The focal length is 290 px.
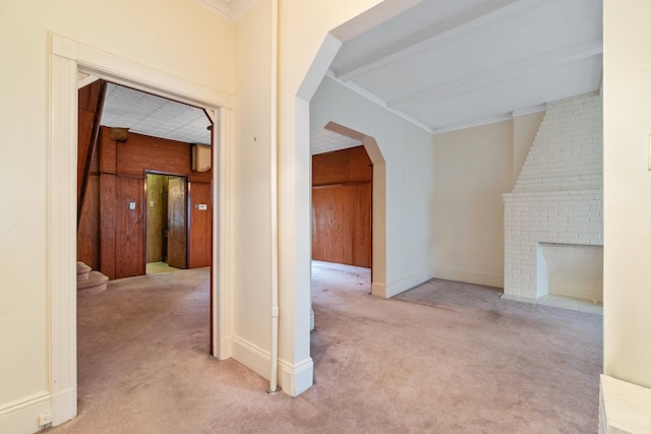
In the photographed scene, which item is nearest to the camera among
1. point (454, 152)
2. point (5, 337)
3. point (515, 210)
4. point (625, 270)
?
point (625, 270)

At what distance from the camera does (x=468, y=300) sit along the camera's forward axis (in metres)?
4.14

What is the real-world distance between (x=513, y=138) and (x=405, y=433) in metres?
4.76

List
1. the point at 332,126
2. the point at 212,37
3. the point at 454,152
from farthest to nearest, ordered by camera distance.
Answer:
the point at 454,152 > the point at 332,126 > the point at 212,37

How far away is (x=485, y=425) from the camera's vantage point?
5.53 ft

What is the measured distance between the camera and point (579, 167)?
156 inches

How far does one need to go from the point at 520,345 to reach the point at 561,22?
290 cm

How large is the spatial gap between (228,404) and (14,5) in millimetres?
2568

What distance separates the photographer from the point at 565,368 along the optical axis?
2.32 metres

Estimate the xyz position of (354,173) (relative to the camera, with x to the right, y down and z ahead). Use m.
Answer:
(0.68, -1.02, 6.70)

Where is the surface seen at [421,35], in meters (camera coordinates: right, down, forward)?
(0.87, -1.65, 2.60)

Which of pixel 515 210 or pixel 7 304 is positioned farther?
pixel 515 210

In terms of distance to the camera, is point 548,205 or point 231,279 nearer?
point 231,279

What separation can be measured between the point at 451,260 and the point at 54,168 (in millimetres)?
5526

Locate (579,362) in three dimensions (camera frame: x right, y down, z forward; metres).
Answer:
(2.15, 1.23, 2.42)

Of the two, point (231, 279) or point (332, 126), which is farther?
point (332, 126)

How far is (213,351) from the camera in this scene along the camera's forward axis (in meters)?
2.48

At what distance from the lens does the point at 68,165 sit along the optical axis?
169 centimetres

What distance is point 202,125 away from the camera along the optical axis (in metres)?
5.21

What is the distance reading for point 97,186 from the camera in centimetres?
539

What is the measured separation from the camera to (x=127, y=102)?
13.5 ft

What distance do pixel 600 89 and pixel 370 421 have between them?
15.8 feet

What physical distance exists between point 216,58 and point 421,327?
3.31 m
